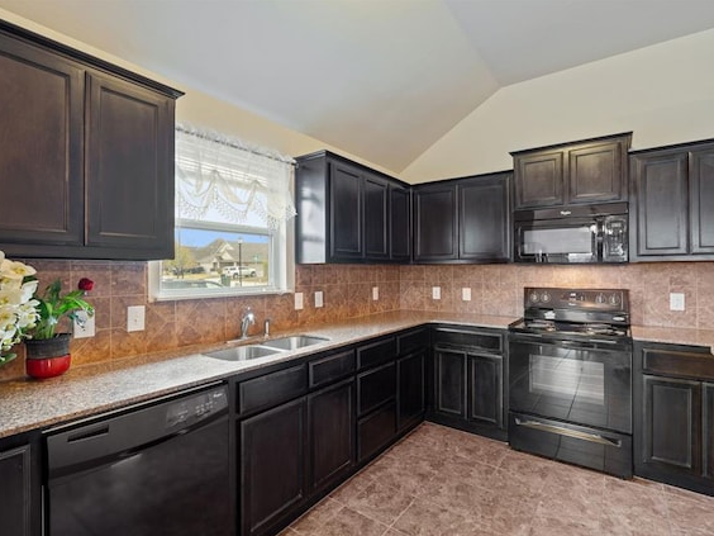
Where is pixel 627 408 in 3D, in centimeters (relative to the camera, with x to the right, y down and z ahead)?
(191, 99, 255)

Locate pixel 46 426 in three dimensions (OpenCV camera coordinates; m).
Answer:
(-1.02, 0.52, 1.26)

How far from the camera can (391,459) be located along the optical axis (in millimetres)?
2831

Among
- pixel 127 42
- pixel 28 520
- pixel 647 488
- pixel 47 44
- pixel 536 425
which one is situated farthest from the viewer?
pixel 536 425

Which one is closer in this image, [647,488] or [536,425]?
[647,488]

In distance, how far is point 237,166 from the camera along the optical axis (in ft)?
8.63

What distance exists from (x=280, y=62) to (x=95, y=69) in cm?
109

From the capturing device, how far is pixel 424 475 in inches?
103

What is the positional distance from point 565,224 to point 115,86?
3146 millimetres

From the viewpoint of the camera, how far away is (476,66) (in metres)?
3.23

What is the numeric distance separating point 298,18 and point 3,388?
2334mm

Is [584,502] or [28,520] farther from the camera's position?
[584,502]

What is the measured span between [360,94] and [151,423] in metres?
2.64

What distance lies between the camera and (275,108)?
2.77 metres

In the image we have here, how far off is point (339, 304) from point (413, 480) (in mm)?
1586

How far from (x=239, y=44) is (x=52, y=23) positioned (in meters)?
0.87

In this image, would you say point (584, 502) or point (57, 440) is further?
point (584, 502)

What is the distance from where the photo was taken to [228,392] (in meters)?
1.79

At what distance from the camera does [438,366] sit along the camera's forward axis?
3.41 metres

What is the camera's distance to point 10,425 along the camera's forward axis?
1202mm

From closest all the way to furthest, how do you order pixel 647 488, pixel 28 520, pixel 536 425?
pixel 28 520
pixel 647 488
pixel 536 425

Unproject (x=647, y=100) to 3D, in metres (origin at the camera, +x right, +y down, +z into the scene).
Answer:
(2.42, -1.39, 3.01)

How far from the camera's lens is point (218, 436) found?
5.73 feet
